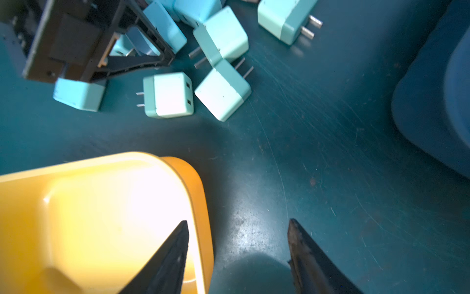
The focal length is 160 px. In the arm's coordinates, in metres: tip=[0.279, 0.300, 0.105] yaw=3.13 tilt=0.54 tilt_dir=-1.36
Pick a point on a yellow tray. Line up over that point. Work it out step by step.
Yellow tray: pixel (90, 215)
Spot straight below the gripper: (246, 194)
Gap right in the picture ≈ -0.193 m
Gap up in the picture ≈ -0.032 m
Picture right, in the arm's axes = (cos(yaw), sin(yaw)) = (cos(3.13), sin(3.13)) = (-1.000, 0.012)
Picture up, in the arm's axes = (-sin(yaw), cos(yaw)) = (-0.012, -1.000)
Move = gap right × picture right + gap up × picture up = -0.193 × (-1.000, 0.012) + (-0.032) × (-0.012, -1.000) = (0.193, 0.030) m
Goal = tip + move = (0.279, 0.300) + (0.193, 0.030) = (0.472, 0.330) m
Length of the move = √(0.193² + 0.030²) = 0.195 m
Lined up before moving (within 0.02 m)? 0.195 ≥ 0.02, so no
